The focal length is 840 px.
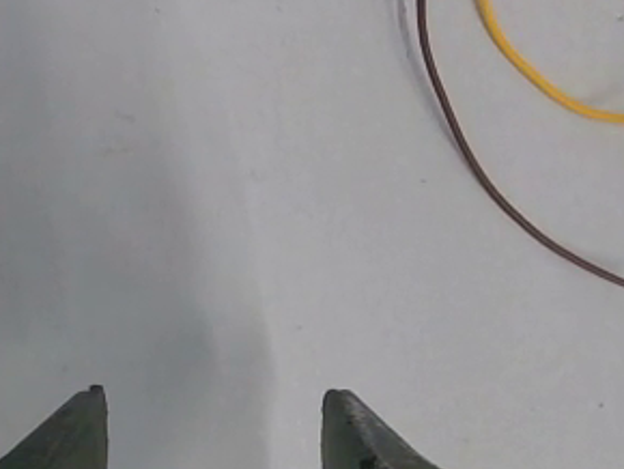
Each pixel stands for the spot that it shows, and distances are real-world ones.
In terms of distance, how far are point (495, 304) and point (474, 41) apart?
0.06 m

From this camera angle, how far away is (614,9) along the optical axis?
218 mm

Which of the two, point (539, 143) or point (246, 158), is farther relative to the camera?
point (539, 143)

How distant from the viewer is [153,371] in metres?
0.17

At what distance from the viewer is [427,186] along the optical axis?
196mm

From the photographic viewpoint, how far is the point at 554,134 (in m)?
0.21

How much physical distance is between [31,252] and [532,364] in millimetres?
121

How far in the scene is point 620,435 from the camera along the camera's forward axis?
21.8cm

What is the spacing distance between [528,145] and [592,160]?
0.063 feet

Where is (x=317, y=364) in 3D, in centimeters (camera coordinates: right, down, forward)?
(0.1, 2.9, 18.4)

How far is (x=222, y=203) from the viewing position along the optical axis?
17.6 centimetres

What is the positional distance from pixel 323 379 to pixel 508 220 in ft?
0.19

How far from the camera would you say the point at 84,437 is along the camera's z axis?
0.12m

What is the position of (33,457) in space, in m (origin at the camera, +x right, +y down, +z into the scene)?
(-0.037, 0.030, 0.107)

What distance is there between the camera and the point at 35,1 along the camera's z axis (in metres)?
0.16

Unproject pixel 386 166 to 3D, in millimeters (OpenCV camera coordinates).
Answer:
(16, -15, 192)

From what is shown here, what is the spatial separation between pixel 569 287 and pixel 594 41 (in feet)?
0.20

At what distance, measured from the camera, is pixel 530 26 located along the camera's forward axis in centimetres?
20.8

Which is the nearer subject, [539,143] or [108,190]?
[108,190]
